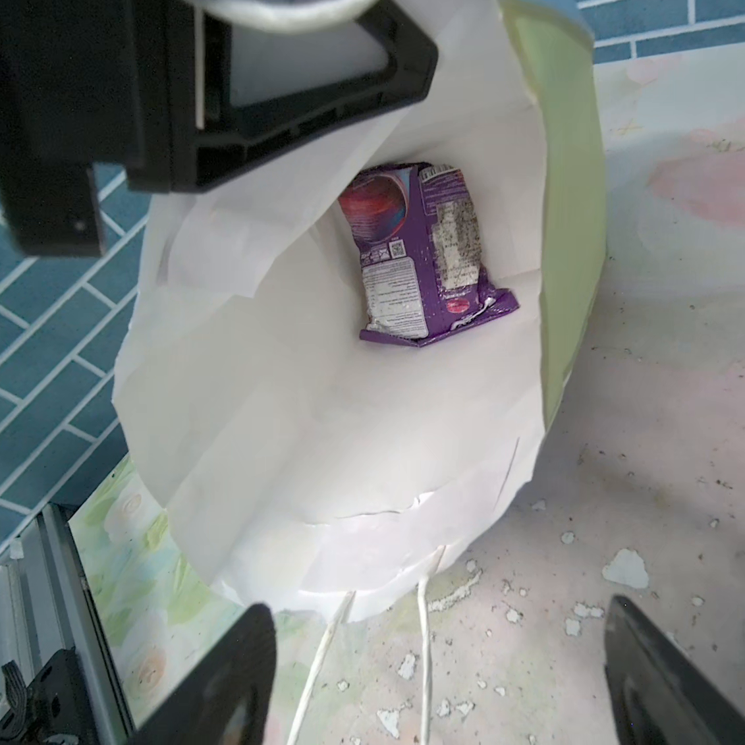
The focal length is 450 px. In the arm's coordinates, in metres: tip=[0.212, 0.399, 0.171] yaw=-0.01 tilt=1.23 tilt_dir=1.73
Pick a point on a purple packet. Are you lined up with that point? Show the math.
Purple packet: pixel (431, 293)
Spot straight below the gripper: (580, 710)
Gap right in the image ≈ -0.041 m
Gap up in the image ≈ 0.227 m
Image right, in the arm's axes = (cos(yaw), sin(yaw)) = (cos(-0.01), sin(-0.01)) = (1.000, -0.010)
Image up, in the arm's axes = (-sin(yaw), cos(yaw)) = (0.010, 1.000)
Move = gap right × image right + gap up × image up = -0.041 × (1.000, -0.010) + 0.227 × (0.010, 1.000) = (-0.039, 0.227) m
Target = tip + move = (0.212, 0.399) + (-0.039, 0.227) = (0.173, 0.626) m
Length of the move = √((-0.039)² + 0.227²) = 0.230 m
Lined up (within 0.02 m)? 0.230 ≥ 0.02, so no
